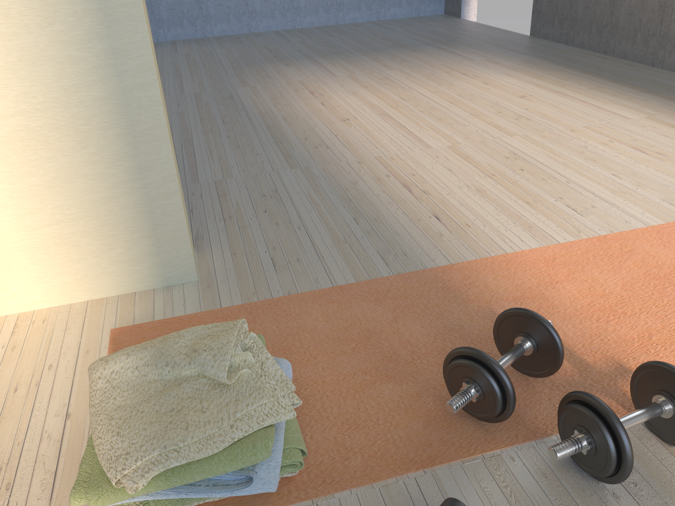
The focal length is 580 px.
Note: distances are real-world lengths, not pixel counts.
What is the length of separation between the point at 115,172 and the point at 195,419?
0.84 m

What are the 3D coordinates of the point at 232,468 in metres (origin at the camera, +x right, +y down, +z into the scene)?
(-0.19, 0.38, 1.04)

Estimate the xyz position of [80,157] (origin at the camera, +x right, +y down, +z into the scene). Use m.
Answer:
(-0.70, -0.26, 1.58)

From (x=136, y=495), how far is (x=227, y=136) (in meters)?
2.41

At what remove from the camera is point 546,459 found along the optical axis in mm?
1162

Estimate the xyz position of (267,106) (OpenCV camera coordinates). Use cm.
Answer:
(-44, -92, 367)

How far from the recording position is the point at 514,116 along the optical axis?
10.5 ft

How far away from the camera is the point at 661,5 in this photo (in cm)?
387

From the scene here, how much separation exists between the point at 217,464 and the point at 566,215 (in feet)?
5.16

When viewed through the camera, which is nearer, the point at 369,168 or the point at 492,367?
the point at 492,367

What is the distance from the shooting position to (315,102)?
12.1 ft

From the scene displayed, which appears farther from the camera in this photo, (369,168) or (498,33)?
(498,33)

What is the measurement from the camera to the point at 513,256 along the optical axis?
1.86 meters

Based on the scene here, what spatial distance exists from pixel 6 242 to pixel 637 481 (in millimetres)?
1649

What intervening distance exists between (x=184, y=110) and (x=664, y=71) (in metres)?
3.16

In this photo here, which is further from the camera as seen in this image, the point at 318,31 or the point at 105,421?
the point at 318,31

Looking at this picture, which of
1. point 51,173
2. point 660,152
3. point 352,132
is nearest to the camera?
point 51,173

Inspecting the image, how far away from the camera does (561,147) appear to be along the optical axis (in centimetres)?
273

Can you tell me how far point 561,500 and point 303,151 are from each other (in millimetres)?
2123

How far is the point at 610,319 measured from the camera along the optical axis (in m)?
1.55

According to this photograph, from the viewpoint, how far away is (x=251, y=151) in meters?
2.92

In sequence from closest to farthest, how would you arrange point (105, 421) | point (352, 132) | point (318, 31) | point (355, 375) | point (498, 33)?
point (105, 421)
point (355, 375)
point (352, 132)
point (498, 33)
point (318, 31)

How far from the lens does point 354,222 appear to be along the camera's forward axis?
2150 millimetres
